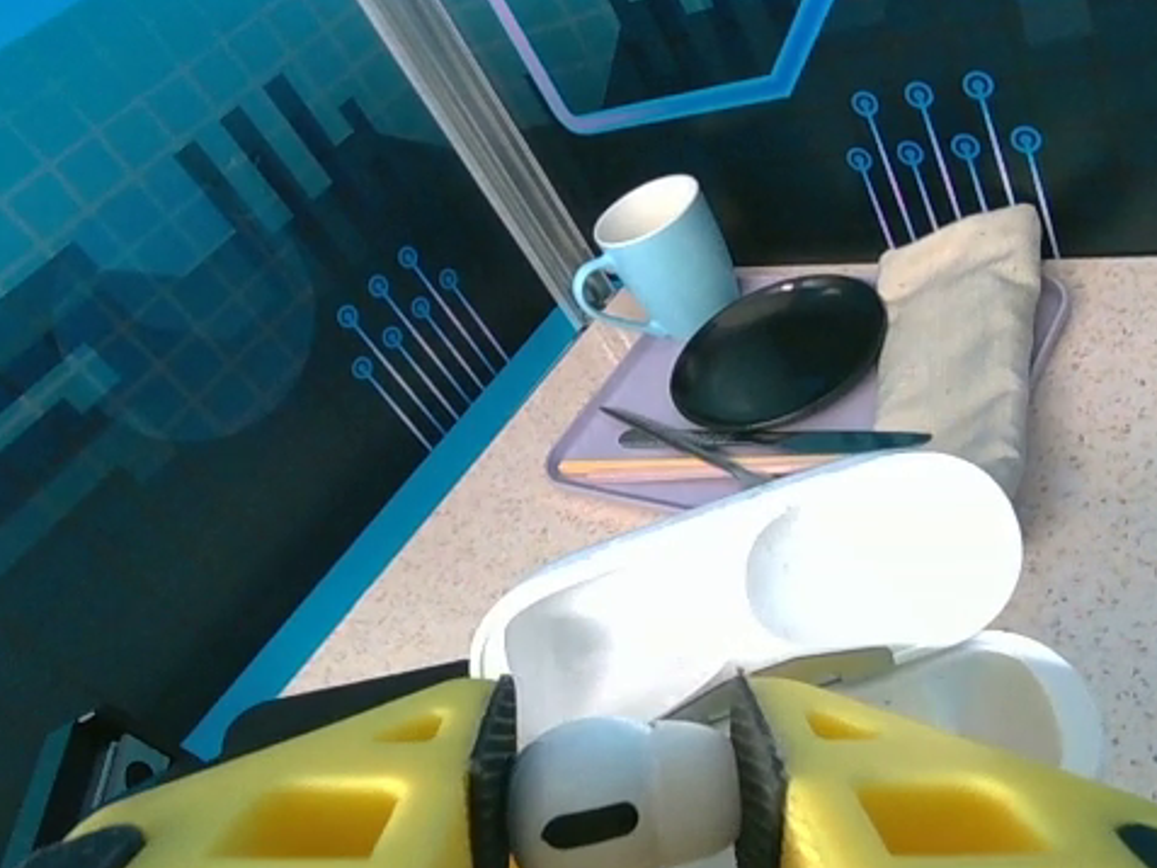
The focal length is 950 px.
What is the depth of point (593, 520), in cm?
62.0
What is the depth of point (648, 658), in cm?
10.0
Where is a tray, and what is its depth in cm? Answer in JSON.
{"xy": [641, 379], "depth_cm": 70.0}
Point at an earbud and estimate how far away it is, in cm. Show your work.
Location: (619, 801)
Edge pixels: (510, 808), (738, 808)
Apparent size = 738 - 510 = 228 px
True size: about 2.0 cm
Depth = focal length * true size / apparent size = 950 * 2.0 / 228 = 8.3 cm
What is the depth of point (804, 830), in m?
0.063
